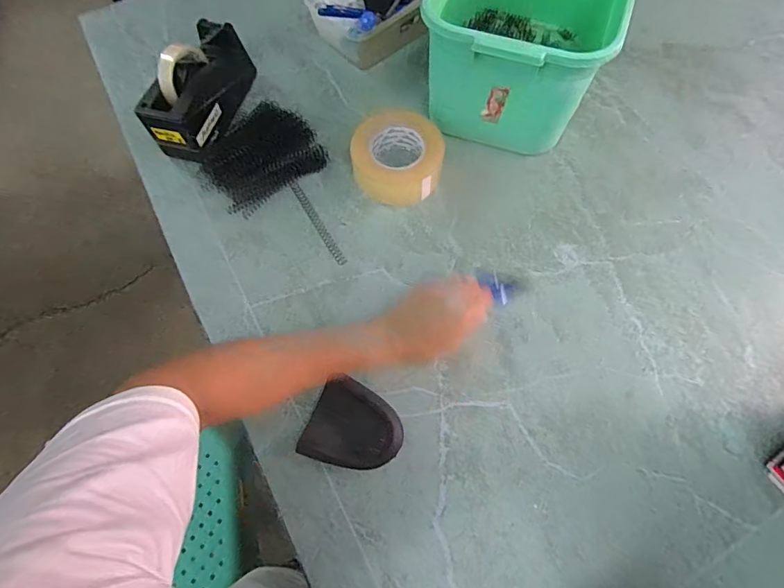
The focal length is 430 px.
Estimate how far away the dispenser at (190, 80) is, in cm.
65.0
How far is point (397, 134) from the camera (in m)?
0.609
